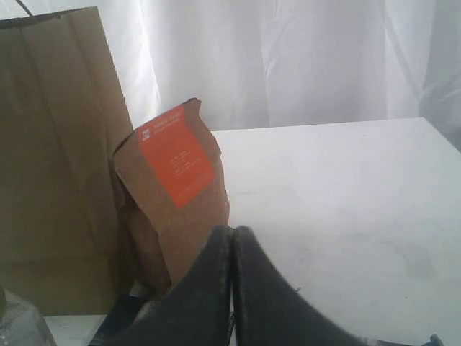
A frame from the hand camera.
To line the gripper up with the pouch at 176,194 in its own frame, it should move 5.0 centimetres to the left and 7.6 centimetres down.
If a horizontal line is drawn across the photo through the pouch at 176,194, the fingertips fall below it.
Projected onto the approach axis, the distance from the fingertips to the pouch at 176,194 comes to 20.1 centimetres.
